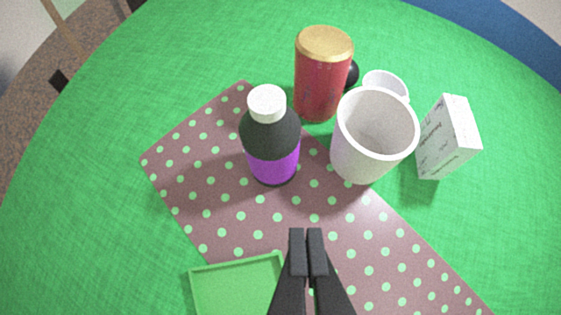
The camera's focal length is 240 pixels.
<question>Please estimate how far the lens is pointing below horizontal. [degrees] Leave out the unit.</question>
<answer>65</answer>
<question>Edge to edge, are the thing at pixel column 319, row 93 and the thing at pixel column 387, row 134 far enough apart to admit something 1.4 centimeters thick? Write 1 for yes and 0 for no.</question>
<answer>1</answer>
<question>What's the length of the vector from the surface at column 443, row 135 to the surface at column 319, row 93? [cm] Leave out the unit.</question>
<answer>15.7</answer>
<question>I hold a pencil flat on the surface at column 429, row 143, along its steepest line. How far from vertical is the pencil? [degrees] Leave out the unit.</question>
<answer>0</answer>
